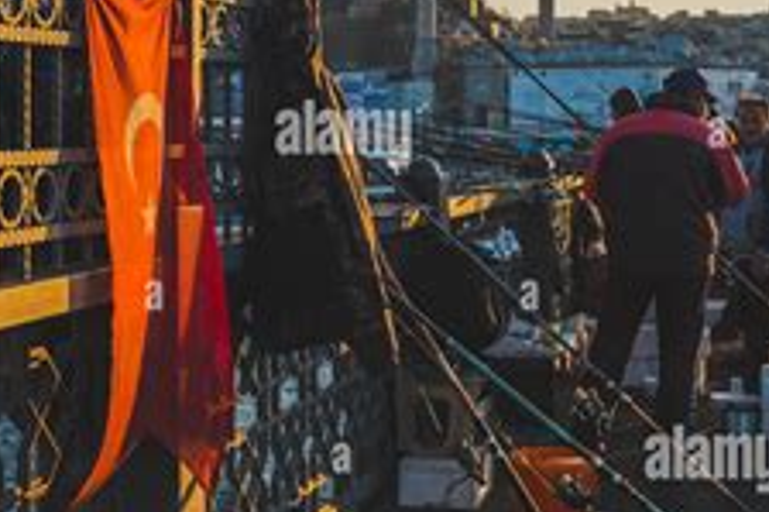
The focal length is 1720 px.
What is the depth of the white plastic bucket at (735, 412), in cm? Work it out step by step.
Edge pixels: (712, 412), (761, 412)
True size ≈ 25.6 cm
Size in the image = 761 - 712 = 49 px
Distance from the camera = focal length × true size / size in the image = 1720 × 25.6 / 49 = 898.6 cm
